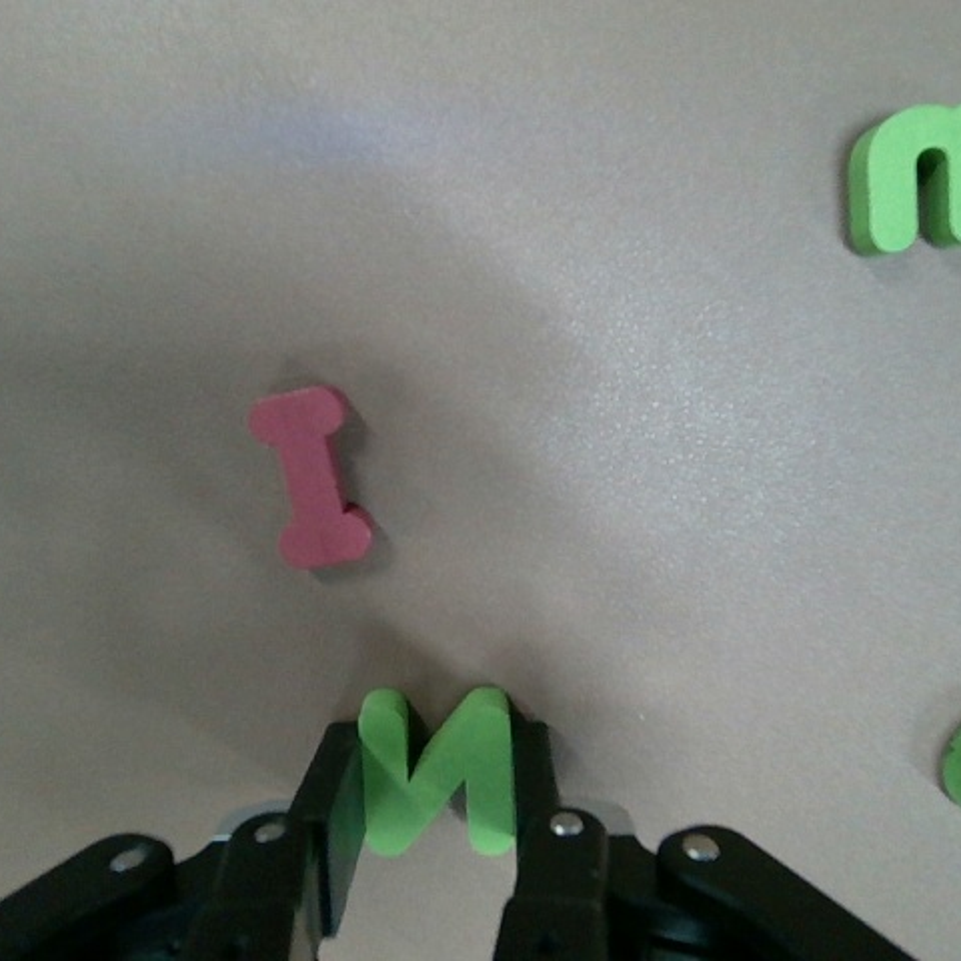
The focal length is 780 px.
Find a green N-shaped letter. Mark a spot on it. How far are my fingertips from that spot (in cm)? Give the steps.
Where the fingertips would meet: pixel (437, 766), depth ≈ 16.4 cm
Green N-shaped letter: pixel (945, 141), depth ≈ 13.5 cm
Forward = object depth − fingertip depth = 13.5 − 16.4 = -2.9 cm
Right of the fingertips ≈ 9.1 cm
Down from the fingertips ≈ -12.0 cm
Total distance = √(forward² + right² + down²) = √((-2.9)² + 9.1² + (-12.0)²) = 15.3 cm
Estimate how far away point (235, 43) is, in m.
0.134
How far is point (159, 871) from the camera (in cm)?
10.7
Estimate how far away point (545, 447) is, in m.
0.147
